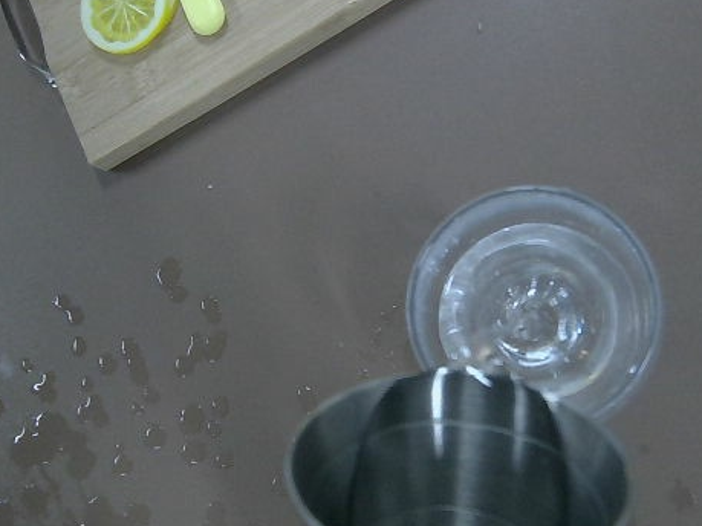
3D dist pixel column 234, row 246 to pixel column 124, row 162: 9 centimeters
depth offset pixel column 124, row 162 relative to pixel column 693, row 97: 9 centimeters
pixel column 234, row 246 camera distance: 42 centimeters
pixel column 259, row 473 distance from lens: 40 centimeters
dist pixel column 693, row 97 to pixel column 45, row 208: 38 centimeters
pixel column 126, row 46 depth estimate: 42 centimeters
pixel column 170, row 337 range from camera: 42 centimeters
